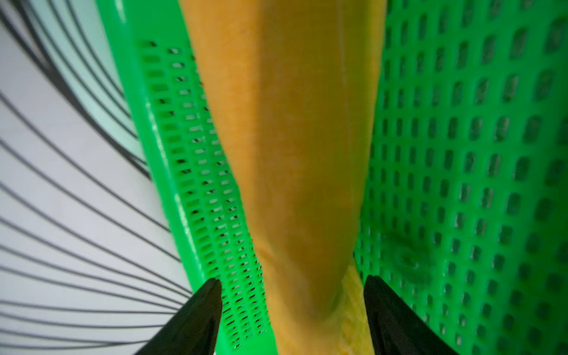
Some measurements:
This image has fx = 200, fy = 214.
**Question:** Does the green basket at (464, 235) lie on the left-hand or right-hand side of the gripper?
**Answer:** right

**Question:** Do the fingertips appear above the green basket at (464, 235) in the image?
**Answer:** no

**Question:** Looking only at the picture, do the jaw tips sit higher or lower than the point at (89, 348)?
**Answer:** higher

